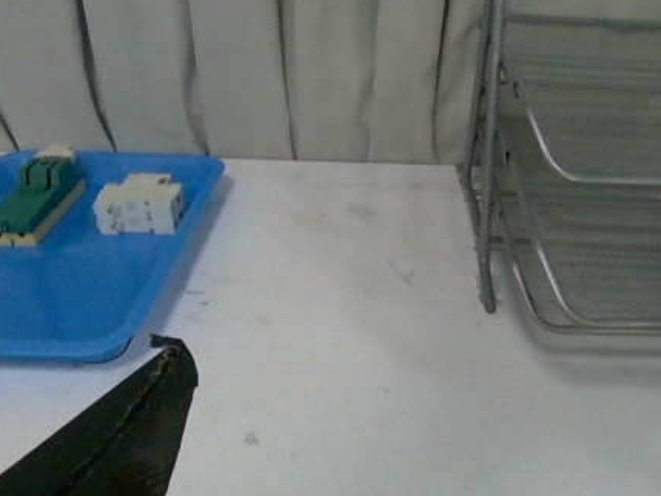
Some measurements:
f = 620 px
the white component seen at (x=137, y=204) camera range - 63 cm
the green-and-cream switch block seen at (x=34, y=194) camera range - 66 cm
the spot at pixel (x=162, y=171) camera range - 72 cm
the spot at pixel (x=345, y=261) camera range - 59 cm
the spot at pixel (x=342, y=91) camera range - 71 cm
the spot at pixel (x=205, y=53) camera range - 67 cm
